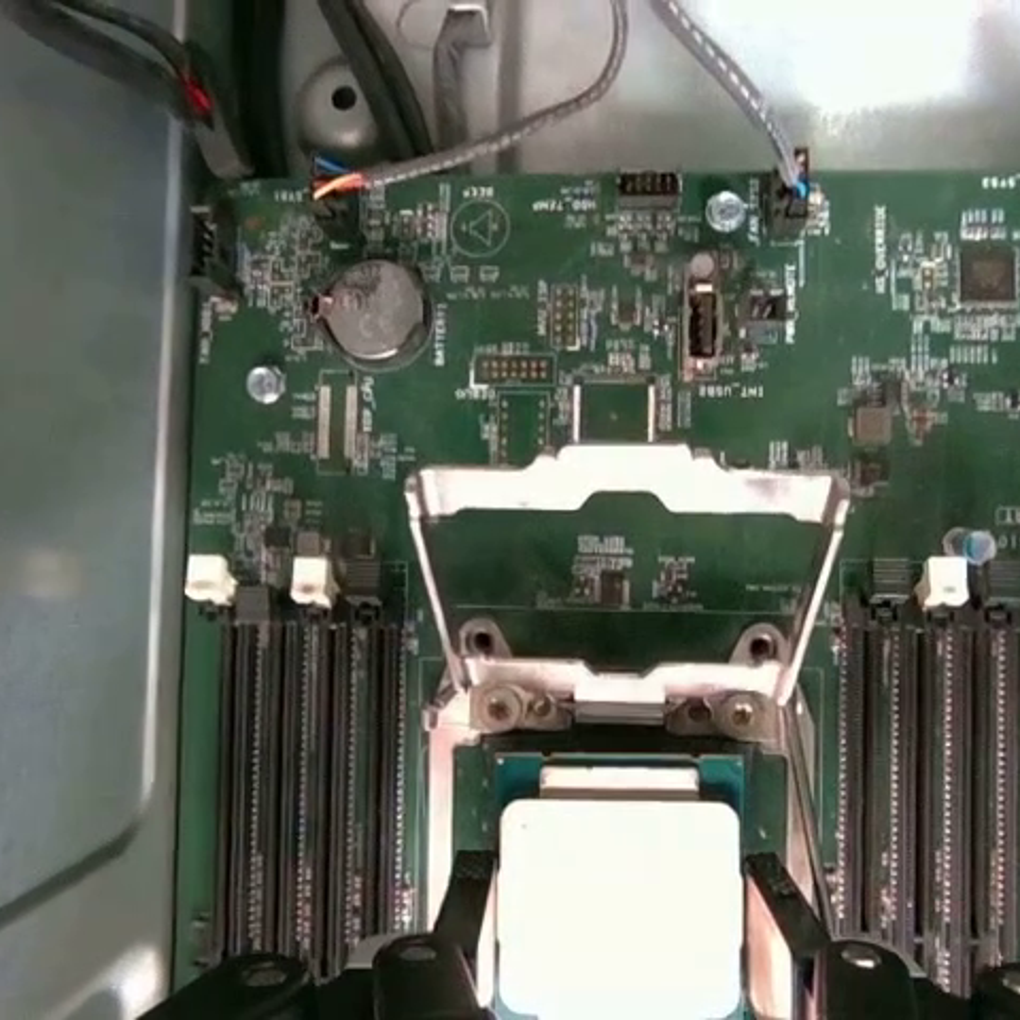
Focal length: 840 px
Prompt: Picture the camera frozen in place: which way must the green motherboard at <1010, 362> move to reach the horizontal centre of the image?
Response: Left.

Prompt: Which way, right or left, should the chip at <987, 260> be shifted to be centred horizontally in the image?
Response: Left.

